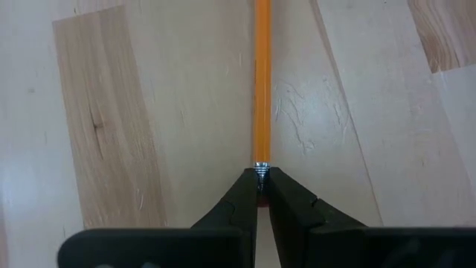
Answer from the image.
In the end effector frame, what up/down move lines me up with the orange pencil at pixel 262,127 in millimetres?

23 mm up.

